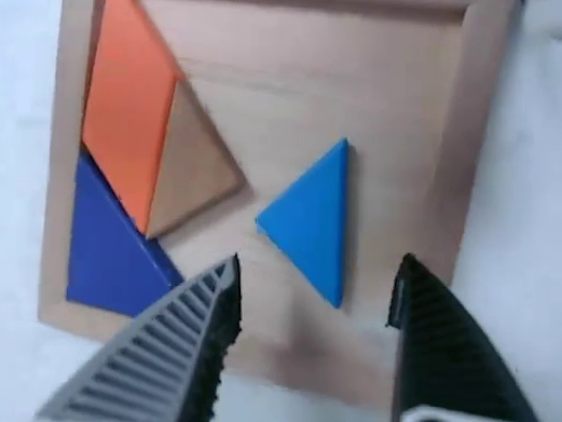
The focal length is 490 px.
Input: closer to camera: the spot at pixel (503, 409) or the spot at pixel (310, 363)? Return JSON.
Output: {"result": "spot at pixel (503, 409)"}
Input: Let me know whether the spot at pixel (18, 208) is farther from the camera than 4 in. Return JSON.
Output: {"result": true}
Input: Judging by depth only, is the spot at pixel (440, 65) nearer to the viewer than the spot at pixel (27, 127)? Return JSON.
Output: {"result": true}
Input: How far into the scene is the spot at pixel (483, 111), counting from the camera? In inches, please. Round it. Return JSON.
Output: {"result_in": 5}
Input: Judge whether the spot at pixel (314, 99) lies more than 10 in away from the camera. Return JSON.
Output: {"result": false}
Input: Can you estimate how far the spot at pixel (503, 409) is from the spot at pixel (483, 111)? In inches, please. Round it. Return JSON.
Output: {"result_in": 3}
